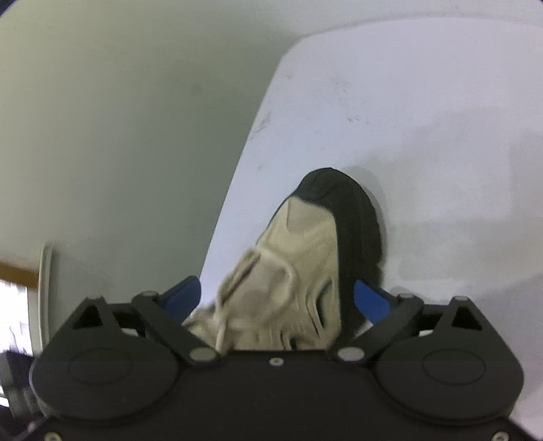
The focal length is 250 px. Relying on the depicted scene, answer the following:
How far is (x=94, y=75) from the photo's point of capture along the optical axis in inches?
13.09

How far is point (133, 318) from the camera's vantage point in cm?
7.9

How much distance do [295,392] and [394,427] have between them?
0.023 m

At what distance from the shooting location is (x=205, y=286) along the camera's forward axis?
0.375 meters

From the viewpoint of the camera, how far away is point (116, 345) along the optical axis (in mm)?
53

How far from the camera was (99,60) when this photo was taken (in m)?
0.307

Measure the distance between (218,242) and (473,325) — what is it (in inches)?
14.09

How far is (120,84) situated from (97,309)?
521 millimetres

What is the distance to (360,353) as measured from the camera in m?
0.057

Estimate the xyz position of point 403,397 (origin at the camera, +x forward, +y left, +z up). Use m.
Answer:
(0.041, -0.027, -0.036)

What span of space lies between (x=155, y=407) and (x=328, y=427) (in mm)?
35

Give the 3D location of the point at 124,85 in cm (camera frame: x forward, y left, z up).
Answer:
(38.4, 31.6, 30.2)

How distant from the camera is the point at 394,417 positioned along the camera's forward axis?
0.037 m

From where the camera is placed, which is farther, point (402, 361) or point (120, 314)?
point (120, 314)

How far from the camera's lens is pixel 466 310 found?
0.072 meters

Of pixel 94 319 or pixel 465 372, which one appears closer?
pixel 465 372

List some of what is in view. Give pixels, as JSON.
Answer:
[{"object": "shoe", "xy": [305, 264]}]
